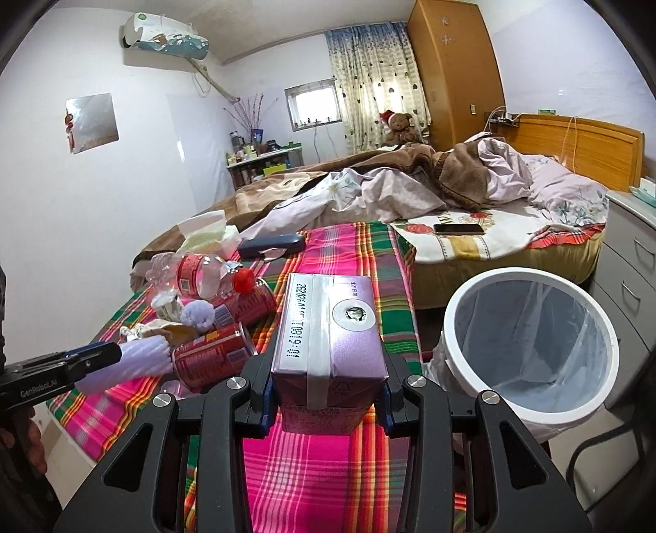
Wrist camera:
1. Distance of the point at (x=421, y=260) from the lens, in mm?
~609 mm
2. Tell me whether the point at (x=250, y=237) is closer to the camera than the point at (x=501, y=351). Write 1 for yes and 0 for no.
0
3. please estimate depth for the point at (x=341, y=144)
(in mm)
~2487 mm
